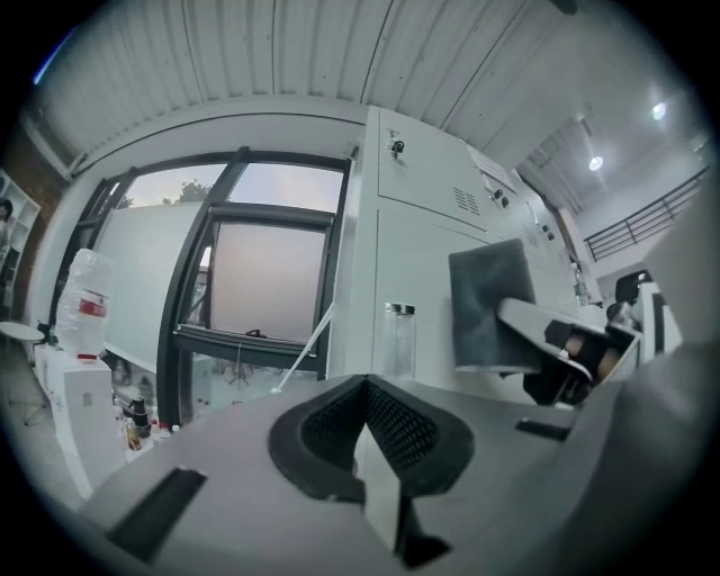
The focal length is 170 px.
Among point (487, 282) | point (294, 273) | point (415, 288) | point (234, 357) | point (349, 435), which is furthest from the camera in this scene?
point (294, 273)

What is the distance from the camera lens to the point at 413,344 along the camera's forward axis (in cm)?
20.6

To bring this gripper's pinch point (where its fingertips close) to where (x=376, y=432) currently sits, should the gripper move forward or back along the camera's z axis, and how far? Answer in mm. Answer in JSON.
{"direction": "back", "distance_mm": 22}

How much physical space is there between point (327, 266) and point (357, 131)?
3.777ft

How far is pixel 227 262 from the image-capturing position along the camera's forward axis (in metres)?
0.972

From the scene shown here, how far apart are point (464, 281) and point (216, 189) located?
1540mm

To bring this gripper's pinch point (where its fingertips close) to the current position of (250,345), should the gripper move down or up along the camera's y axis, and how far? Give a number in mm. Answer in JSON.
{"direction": "down", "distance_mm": 233}

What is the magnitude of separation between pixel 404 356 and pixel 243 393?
3156mm

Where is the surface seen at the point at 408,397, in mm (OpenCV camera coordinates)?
(23, 55, 76)

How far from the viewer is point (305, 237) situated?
42.45 inches

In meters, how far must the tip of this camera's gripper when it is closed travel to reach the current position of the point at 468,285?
0.138

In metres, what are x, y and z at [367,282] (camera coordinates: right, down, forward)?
(0.006, -0.008, 0.213)

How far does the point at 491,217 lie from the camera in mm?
333

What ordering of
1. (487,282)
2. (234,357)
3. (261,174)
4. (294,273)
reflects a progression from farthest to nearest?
(261,174), (294,273), (234,357), (487,282)

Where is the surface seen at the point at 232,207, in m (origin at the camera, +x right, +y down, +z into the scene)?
(-0.854, -0.539, 0.892)

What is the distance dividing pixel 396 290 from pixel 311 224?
101.4 cm

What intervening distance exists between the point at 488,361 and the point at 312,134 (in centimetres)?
171.3

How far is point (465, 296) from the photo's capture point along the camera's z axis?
0.560 feet

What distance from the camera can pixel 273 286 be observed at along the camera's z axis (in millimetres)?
1026

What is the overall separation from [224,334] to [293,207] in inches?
33.87

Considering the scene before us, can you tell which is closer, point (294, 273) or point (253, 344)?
point (253, 344)

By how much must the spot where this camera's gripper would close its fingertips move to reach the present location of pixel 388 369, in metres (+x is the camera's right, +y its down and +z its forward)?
(0.023, 0.042, 0.080)

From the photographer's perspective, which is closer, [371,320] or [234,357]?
[371,320]

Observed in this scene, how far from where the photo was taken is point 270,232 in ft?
3.388

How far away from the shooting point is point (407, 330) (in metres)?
0.209

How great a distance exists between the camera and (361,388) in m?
0.100
